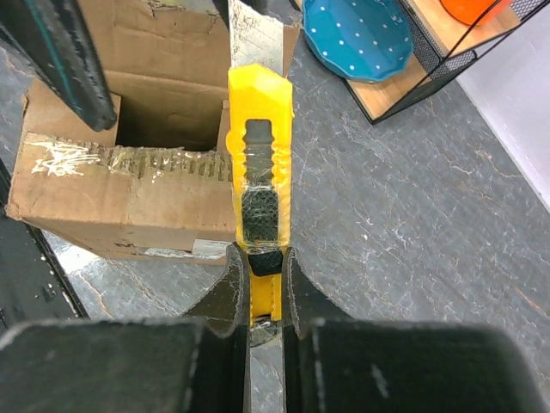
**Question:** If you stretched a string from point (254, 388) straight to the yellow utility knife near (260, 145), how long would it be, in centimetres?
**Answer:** 36.4 cm or so.

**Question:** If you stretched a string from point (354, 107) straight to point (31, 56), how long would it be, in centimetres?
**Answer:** 50.6 cm or so.

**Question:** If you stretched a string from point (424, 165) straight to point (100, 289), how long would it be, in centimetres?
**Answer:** 50.6 cm or so.

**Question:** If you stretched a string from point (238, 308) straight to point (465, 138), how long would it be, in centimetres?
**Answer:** 63.6 cm or so.

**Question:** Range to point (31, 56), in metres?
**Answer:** The depth is 0.093 m.

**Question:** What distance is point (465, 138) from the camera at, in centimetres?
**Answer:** It's roughly 59.3 cm from the lens.

